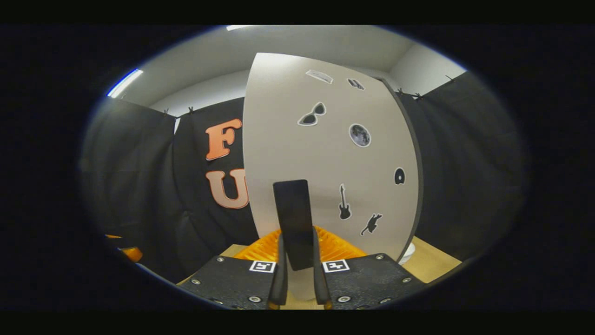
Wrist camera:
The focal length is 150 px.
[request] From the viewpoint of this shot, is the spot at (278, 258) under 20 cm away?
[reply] yes
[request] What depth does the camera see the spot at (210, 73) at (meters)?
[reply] 1.510 m from the camera.
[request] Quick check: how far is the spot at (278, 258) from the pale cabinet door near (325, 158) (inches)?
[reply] Close to 5.2 in.
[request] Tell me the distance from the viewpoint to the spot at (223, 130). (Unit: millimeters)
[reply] Depth: 919 mm.
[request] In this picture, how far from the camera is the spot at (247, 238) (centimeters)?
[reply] 90.0 cm or so.
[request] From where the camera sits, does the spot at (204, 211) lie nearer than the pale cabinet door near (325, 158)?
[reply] no
